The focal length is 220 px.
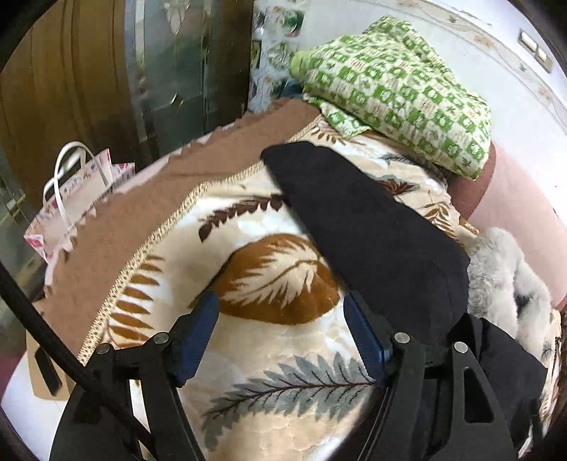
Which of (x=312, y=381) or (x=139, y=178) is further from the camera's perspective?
(x=139, y=178)

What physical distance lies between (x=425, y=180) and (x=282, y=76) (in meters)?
0.606

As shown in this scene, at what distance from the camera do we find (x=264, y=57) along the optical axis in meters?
0.565

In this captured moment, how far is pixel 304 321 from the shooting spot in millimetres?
203

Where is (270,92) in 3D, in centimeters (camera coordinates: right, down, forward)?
(-4.5, -52.9, 67.4)

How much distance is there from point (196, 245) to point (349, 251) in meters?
0.170

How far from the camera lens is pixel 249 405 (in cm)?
14.7

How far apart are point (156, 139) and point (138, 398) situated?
75.0cm

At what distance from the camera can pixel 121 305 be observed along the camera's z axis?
17.7 centimetres

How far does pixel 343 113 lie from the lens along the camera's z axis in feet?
1.517

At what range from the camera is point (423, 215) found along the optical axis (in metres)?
0.349

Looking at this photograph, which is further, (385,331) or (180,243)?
(180,243)

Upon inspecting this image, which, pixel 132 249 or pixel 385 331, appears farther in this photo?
pixel 132 249

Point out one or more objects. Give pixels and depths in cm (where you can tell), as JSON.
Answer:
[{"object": "leaf-patterned blanket", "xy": [248, 355], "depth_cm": 17.8}, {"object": "glass door", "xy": [177, 71]}, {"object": "green checked cloth", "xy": [397, 89], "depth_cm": 33.9}, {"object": "paper bag", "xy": [71, 199]}, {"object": "brown cover", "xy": [142, 199], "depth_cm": 26.1}, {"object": "large black garment", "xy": [372, 220], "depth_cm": 24.8}]

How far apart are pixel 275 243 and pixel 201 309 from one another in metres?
0.150

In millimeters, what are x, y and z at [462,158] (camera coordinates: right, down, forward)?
(380, -164, 320)

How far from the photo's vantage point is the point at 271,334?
195 millimetres

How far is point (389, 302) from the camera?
0.597ft
